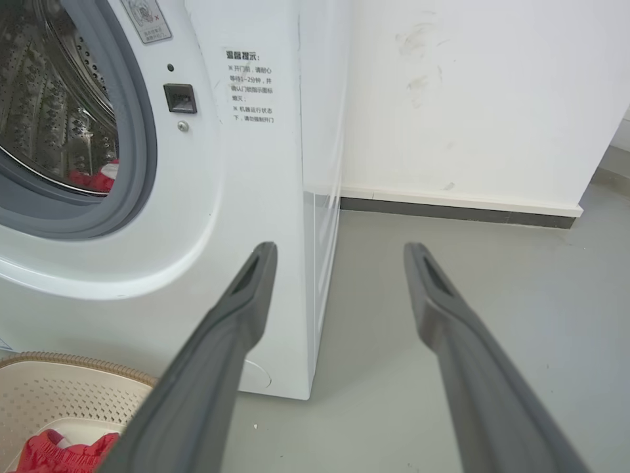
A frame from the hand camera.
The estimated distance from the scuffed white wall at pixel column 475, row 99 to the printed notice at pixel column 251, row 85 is 69.4 centimetres.
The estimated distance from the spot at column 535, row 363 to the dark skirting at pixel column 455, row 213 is 46.5 centimetres.
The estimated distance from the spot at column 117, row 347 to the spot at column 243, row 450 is 24.6 centimetres.
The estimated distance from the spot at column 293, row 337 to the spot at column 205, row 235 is 17.6 centimetres.
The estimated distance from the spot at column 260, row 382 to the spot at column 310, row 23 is 47.4 centimetres.
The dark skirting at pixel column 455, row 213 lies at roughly 92.4 centimetres from the camera.
